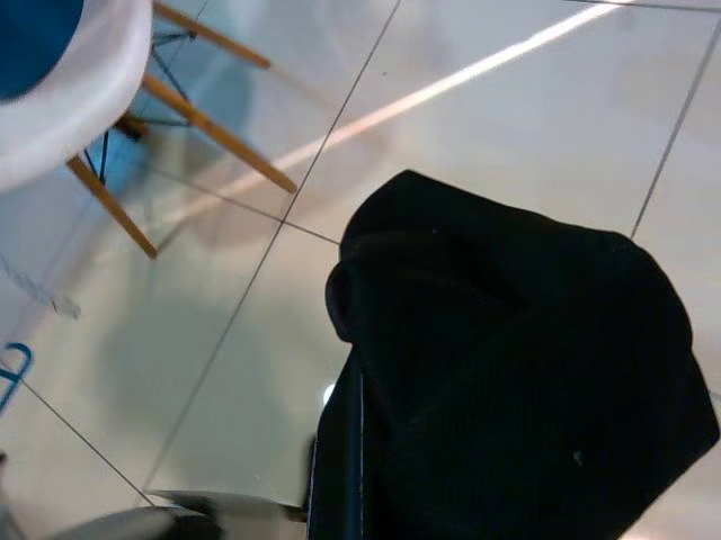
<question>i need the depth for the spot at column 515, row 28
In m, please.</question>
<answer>0.899 meters</answer>
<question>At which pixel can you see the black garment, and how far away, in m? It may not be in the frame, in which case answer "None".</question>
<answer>column 507, row 371, 0.069 meters</answer>
